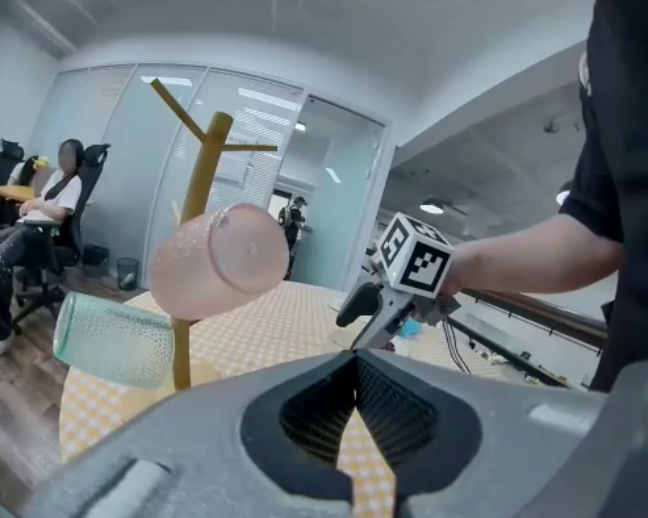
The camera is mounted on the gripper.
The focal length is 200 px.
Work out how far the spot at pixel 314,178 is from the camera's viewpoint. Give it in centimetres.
267.3 cm.
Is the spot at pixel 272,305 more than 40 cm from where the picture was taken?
Yes.
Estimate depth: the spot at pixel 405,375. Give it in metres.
0.074 m.
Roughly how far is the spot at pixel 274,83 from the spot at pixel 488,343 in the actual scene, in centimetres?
268.4 cm.
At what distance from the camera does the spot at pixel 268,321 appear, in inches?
19.9 in.
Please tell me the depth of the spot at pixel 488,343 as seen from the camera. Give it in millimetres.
632 mm.
